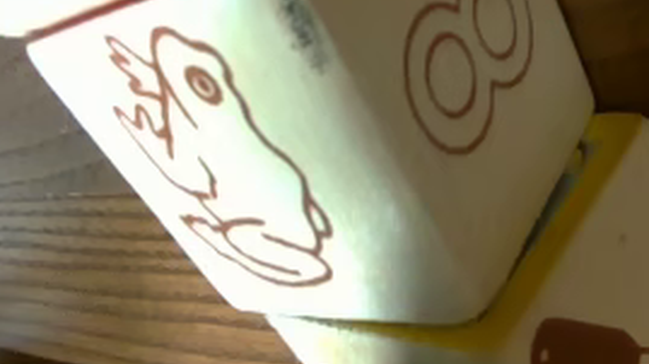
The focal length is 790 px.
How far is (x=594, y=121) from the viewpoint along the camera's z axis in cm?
7.3

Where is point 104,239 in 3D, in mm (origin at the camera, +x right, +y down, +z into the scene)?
(-43, 12, 161)

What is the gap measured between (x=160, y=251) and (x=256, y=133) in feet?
0.330

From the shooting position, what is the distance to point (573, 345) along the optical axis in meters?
0.065

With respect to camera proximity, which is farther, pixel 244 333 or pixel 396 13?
pixel 244 333

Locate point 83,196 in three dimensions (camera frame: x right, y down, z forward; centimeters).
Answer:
(-4.4, 0.3, 15.3)

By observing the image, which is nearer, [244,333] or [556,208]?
[556,208]

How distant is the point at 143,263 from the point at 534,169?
0.109 m

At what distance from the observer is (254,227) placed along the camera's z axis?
64mm

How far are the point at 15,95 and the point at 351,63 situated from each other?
0.105m

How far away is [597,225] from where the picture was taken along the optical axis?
0.216 ft

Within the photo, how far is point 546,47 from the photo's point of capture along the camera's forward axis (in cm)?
6.7

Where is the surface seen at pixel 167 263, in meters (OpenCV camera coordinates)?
(-0.029, 0.016, 0.153)

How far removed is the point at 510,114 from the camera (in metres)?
0.063

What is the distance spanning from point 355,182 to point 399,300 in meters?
0.012

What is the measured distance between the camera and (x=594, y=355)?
0.067 meters

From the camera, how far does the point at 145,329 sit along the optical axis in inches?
7.17

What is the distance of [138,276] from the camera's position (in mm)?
164

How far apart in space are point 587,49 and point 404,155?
2.9 cm

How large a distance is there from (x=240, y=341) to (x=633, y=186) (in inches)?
4.20
